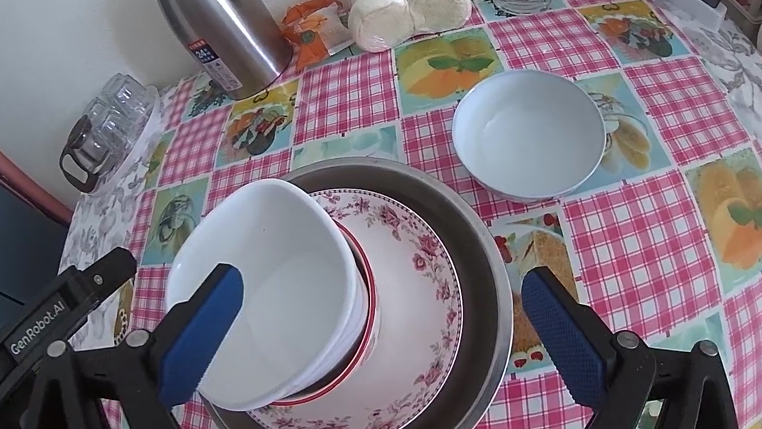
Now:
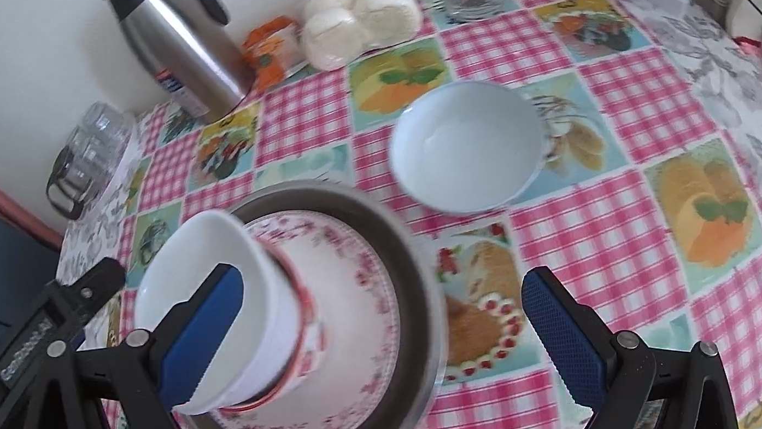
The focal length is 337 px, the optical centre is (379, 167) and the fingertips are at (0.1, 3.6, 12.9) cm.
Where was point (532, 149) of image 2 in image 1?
[593, 142]
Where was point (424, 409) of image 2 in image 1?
[488, 398]
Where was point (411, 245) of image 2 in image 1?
[478, 228]
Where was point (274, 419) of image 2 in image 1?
[312, 412]
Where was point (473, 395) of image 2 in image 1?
[522, 387]
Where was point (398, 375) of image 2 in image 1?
[460, 363]
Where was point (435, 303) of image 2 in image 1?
[504, 288]
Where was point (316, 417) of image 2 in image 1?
[362, 410]
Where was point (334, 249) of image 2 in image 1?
[391, 230]
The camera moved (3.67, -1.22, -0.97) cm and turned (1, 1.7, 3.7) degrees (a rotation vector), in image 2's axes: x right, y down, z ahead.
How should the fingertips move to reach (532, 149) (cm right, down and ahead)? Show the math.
Same point in image 1: (593, 142)
Lens distortion: too large to triangulate
Depth by eye ≈ 22.4 cm
Right of the camera ≈ 11.0 cm
Down from the camera ≈ -1.3 cm
From the fingertips = (right, down, depth) − fingertips = (11.0, -1.3, 22.4) − (0.1, 3.6, 12.9) = (10.9, -4.9, 9.5) cm
Would closing now pinch that exact spot? no
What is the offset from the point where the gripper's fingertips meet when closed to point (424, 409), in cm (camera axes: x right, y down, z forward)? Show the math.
Same point in image 1: (488, 398)
Lens distortion: too large to triangulate
Depth by eye ≈ 14.9 cm
Right of the camera ≈ 2.5 cm
Down from the camera ≈ 13.2 cm
From the fingertips = (right, down, depth) − fingertips = (2.5, 13.2, 14.9) − (0.1, 3.6, 12.9) = (2.4, 9.6, 2.0) cm
Would closing now pinch that exact spot? no
